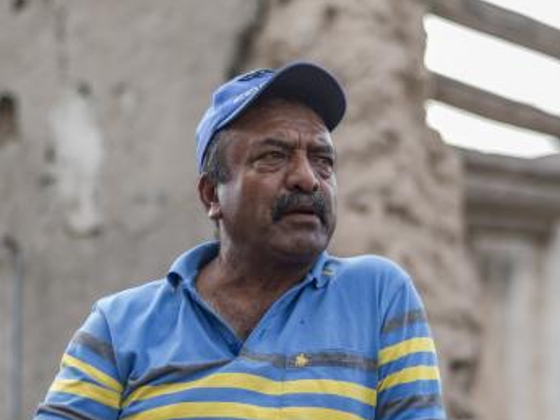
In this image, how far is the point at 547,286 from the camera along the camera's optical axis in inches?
198

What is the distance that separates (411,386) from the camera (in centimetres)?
208

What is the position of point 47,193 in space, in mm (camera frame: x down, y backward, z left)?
(-47, -4782, 669)

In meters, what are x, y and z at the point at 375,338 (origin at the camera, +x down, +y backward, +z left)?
(0.16, -2.13, -0.12)

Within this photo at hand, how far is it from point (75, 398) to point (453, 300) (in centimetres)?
216

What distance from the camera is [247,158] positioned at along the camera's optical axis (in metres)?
2.19

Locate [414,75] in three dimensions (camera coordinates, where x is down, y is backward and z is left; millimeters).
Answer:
(-339, -4193, -339)

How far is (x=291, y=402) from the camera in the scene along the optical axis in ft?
6.67

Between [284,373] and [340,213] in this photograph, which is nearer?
[284,373]

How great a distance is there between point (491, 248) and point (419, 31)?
37.1 inches

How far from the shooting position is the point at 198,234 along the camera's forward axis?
431cm

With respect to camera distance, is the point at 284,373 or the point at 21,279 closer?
the point at 284,373

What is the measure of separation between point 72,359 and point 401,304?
1.42ft

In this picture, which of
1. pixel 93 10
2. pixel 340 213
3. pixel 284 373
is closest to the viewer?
pixel 284 373

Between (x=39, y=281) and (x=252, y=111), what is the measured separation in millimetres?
2646

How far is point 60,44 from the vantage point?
15.8 feet

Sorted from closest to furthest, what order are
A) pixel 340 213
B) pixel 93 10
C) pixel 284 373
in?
pixel 284 373 < pixel 340 213 < pixel 93 10

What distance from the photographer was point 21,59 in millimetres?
4933

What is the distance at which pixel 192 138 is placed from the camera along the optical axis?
14.5 feet

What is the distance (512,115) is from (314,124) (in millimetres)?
2605

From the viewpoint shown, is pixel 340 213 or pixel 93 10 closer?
pixel 340 213

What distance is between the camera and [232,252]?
223 cm

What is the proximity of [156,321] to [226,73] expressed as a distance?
7.47ft
